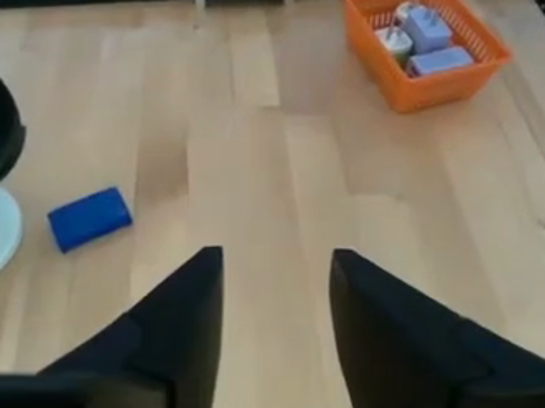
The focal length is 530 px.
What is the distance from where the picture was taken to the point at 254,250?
1.443ft

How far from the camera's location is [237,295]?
416 mm

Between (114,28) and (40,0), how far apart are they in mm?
106

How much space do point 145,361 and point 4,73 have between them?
577 millimetres

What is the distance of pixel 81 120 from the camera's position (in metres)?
0.509

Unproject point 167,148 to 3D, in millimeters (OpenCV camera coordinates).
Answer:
(-101, -52, 496)

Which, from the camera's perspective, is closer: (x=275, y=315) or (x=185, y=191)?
(x=275, y=315)

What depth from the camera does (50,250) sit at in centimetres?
42.7

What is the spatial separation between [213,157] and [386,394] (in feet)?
1.393

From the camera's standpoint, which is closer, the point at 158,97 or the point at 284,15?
the point at 158,97

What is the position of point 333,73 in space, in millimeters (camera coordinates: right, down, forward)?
(63, -139, 566)

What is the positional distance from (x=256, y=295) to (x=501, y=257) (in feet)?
0.663

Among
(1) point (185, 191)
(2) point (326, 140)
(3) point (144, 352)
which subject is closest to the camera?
(3) point (144, 352)

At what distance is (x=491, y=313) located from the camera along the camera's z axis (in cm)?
42.1

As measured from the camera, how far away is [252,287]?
0.421m

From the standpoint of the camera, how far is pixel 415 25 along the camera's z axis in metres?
0.537

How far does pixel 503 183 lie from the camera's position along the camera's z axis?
0.495 metres

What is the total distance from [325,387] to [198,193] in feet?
0.631

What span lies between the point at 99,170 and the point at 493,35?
39.8cm

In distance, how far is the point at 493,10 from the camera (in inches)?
25.41

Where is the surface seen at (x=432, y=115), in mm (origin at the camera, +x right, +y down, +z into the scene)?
(156, -88, 538)

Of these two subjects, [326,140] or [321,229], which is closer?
[321,229]

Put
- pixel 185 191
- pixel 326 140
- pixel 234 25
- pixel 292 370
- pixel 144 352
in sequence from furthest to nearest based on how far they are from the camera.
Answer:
pixel 234 25
pixel 326 140
pixel 185 191
pixel 292 370
pixel 144 352
